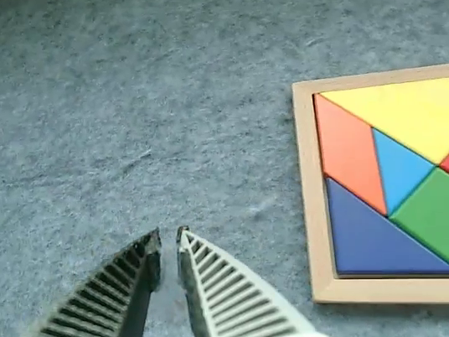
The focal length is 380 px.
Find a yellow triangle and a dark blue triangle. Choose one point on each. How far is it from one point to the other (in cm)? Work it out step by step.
Yellow triangle: at (409, 111), depth ≈ 19.3 cm
Dark blue triangle: at (371, 246), depth ≈ 17.3 cm
Difference in the image plane ≈ 7.1 cm
Depth difference = 19.3 − 17.3 = 2.0 cm
Total distance = √(difference in the image plane² + depth difference²) = √(7.1² + 2.0²) = 7.4 cm
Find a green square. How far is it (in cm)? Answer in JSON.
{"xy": [421, 216], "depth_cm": 17.3}
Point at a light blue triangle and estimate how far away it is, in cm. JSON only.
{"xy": [403, 168], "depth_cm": 18.3}
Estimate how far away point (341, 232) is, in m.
0.179
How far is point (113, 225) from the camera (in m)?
0.220
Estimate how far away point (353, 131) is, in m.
0.196
